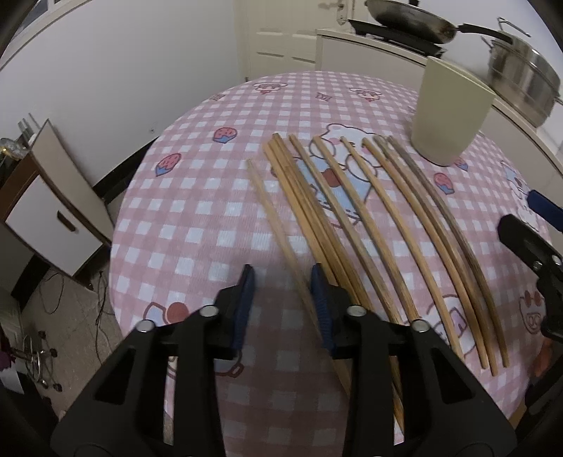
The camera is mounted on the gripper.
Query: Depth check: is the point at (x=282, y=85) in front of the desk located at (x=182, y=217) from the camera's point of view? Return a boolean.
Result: false
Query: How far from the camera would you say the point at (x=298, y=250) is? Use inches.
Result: 5.3in
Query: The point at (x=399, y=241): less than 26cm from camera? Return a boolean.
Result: true
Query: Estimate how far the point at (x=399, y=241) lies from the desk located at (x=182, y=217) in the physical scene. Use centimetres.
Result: 15.7cm
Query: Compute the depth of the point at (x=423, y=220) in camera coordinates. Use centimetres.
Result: 14.3cm
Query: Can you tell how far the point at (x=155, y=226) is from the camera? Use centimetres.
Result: 14.6cm
